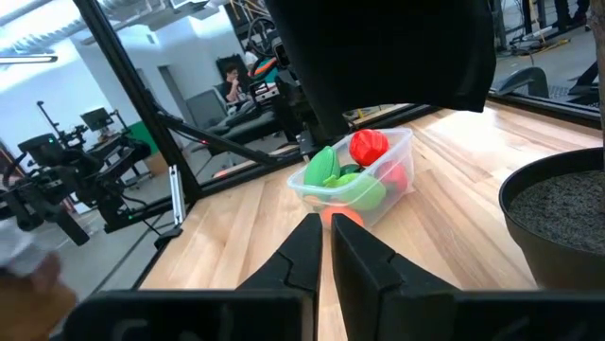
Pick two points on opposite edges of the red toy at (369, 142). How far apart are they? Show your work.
Real span: about 5.9 cm
Opposite edges: (353, 159), (380, 131)
Span in the image = sqrt((380 - 353)^2 + (159 - 131)^2) = 39 px
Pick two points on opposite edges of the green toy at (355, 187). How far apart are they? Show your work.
Real span: about 4.1 cm
Opposite edges: (346, 203), (364, 174)
Span in the image = sqrt((364 - 346)^2 + (203 - 174)^2) = 34 px
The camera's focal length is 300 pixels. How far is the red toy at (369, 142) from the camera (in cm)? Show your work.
Distance from the camera = focal length * real span / span in the image = 300 * 5.9 / 39 = 45.4 cm
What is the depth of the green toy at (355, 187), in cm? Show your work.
Distance from the camera = focal length * real span / span in the image = 300 * 4.1 / 34 = 36.2 cm
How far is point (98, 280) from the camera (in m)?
2.792
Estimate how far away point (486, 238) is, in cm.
31.5
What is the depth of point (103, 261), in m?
3.088
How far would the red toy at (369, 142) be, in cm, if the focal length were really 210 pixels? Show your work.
Distance from the camera = focal length * real span / span in the image = 210 * 5.9 / 39 = 31.8 cm
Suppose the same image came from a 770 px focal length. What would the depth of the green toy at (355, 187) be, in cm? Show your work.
Distance from the camera = focal length * real span / span in the image = 770 * 4.1 / 34 = 92.9 cm
